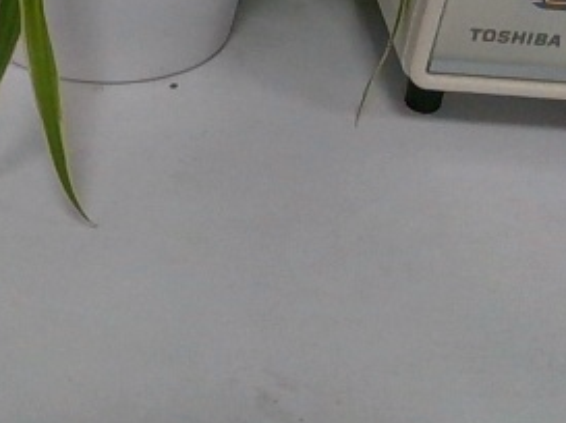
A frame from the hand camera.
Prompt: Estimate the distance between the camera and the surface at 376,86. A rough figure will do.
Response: 429 millimetres from the camera.

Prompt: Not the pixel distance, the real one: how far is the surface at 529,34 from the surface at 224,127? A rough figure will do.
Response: Roughly 138 millimetres in a straight line.

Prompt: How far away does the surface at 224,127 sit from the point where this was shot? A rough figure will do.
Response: It's 380 millimetres away.

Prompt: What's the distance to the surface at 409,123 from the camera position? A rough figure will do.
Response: 406 millimetres from the camera.

